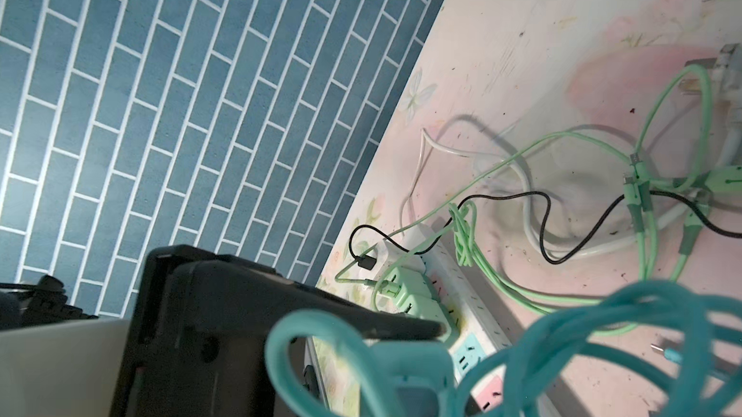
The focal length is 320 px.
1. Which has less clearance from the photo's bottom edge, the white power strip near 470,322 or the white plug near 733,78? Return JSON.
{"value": "the white power strip"}
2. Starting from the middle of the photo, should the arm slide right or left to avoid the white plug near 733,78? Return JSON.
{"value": "left"}
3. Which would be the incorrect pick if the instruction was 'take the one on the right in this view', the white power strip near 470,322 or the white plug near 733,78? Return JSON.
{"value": "the white power strip"}
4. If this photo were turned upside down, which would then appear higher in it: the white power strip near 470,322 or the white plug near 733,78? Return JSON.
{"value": "the white power strip"}
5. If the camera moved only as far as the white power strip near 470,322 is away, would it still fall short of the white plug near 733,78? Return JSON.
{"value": "no"}
